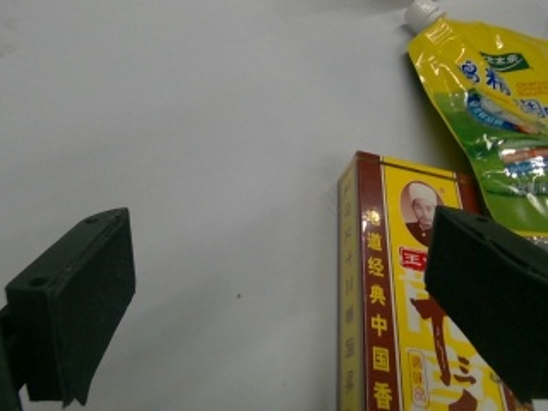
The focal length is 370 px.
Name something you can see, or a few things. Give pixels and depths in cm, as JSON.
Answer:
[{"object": "yellow-green spouted pouch", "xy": [521, 129], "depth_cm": 20.0}]

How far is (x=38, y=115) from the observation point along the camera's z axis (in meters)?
0.17

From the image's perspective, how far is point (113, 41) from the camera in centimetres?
20.4

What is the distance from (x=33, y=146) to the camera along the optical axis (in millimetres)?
156

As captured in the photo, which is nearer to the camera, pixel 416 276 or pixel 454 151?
pixel 416 276

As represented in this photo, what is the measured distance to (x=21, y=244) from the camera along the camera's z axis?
0.13 meters

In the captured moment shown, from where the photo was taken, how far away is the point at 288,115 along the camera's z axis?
0.674 ft

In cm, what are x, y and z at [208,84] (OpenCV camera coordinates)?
(-3.7, -6.7, 20.3)

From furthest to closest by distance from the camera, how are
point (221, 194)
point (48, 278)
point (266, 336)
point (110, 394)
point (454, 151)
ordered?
point (454, 151) → point (221, 194) → point (266, 336) → point (110, 394) → point (48, 278)

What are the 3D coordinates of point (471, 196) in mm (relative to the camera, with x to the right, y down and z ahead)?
(87, -4, 173)

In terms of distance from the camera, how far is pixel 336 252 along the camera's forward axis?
166mm

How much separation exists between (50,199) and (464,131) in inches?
7.94

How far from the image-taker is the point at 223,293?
14.3 cm

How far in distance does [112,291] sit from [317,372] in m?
0.09

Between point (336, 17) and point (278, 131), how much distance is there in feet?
0.42

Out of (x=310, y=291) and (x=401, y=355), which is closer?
(x=401, y=355)

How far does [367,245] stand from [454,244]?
0.06 metres

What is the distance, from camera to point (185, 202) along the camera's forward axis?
0.527ft
